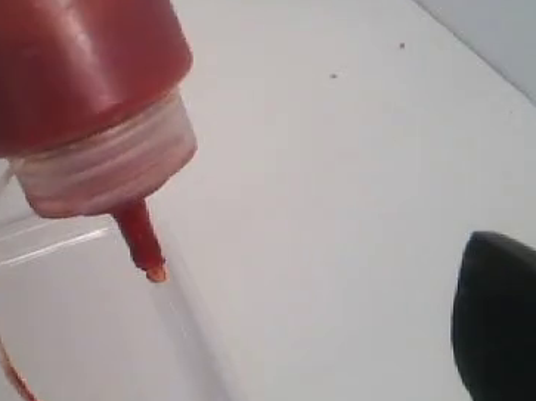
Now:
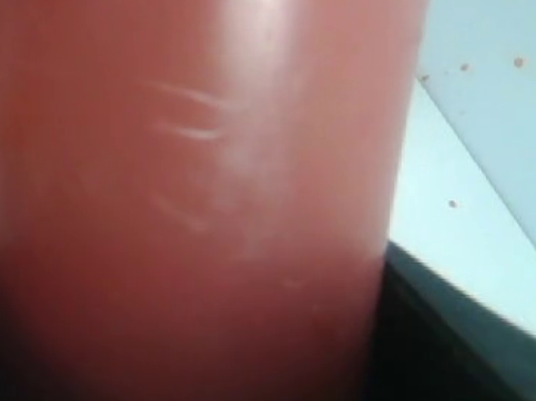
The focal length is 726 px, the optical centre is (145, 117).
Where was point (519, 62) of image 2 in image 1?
out of view
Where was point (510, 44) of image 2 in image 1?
out of view
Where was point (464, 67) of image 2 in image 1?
out of view
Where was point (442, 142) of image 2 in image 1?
out of view
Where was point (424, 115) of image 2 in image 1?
out of view
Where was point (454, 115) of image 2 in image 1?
out of view
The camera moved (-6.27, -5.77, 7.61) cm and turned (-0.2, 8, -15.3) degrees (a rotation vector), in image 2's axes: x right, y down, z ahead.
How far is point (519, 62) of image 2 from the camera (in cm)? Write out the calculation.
Same point in image 1: out of view, so can't triangulate
Estimated depth ~ 37.8 cm
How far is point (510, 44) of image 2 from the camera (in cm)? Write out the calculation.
Same point in image 1: out of view, so can't triangulate
Estimated depth ~ 38.0 cm
